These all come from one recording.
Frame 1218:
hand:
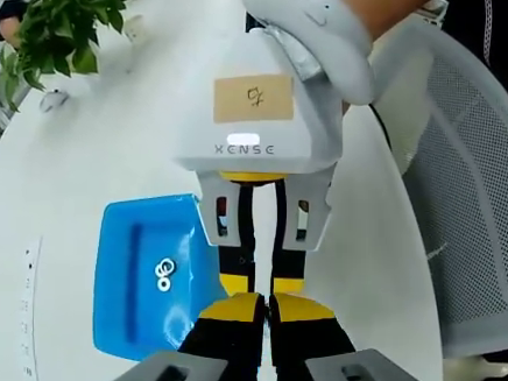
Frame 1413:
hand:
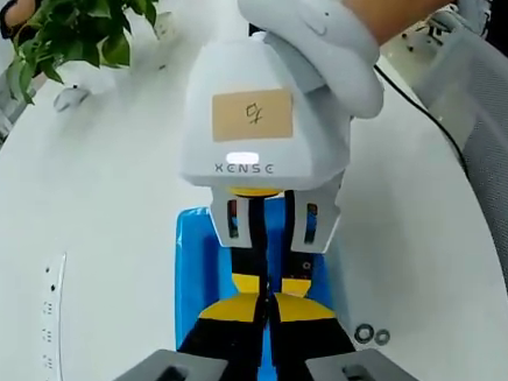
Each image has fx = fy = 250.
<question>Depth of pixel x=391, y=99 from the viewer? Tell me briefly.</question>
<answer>Its depth is about 33.6 centimeters.</answer>
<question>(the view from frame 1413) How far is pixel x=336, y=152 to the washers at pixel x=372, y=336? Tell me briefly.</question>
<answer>Approximately 19.7 centimeters.</answer>
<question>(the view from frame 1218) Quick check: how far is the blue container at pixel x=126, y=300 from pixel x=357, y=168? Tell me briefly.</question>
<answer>32.5 centimeters</answer>
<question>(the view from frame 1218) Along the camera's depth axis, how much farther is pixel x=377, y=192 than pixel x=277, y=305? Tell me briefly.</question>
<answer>Around 16.8 centimeters, I think.</answer>
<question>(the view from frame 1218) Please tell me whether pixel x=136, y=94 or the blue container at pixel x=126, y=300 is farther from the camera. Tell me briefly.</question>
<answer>Pixel x=136, y=94 is more distant.</answer>
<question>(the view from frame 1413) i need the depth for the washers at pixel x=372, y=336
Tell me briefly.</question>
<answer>Around 18.1 centimeters.</answer>
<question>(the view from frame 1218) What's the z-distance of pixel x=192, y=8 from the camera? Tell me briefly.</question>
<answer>67.1 centimeters or so.</answer>
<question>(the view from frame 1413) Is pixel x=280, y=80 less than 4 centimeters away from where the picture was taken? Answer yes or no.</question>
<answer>No</answer>
